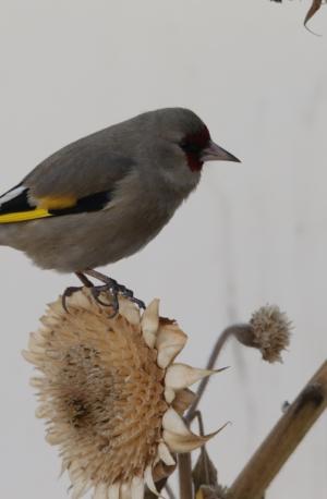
Prompt: State how much farther from the camera the dried flower bud at x=266, y=332 is than the dried petal at x=184, y=376.
Response: around 7.2 centimeters

Prompt: Find which of the spot at x=168, y=180 and the spot at x=313, y=194 lies farther from the camera.
Response: the spot at x=313, y=194

Prompt: What is the depth value of the spot at x=159, y=399?
Response: around 49.2 centimeters

Prompt: Estimate the distance from the camera to the spot at x=179, y=382.
Response: around 46.9 centimeters

Prompt: What's the length of the vector from the dried flower bud at x=266, y=332 to the spot at x=313, y=194?
Response: around 26.8 centimeters

